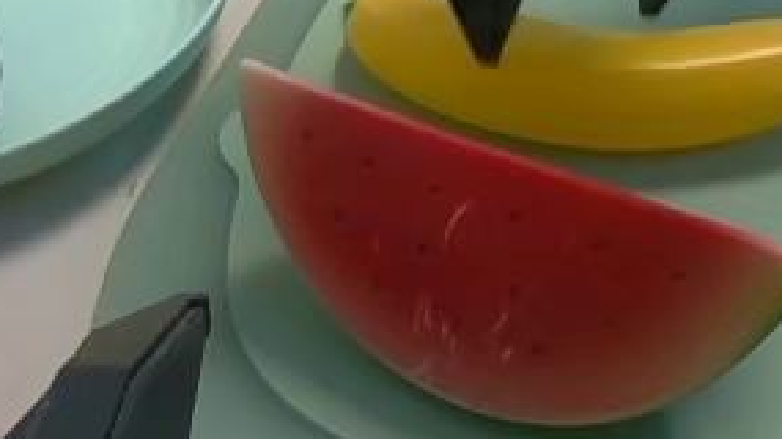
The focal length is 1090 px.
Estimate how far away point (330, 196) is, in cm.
23.1
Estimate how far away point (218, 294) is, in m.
0.27
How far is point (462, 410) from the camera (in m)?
0.24
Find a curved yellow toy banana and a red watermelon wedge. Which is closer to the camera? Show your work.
Curved yellow toy banana: pixel (583, 89), depth ≈ 29.4 cm
Red watermelon wedge: pixel (541, 294), depth ≈ 20.9 cm
Depths: 20.9 < 29.4
Answer: red watermelon wedge
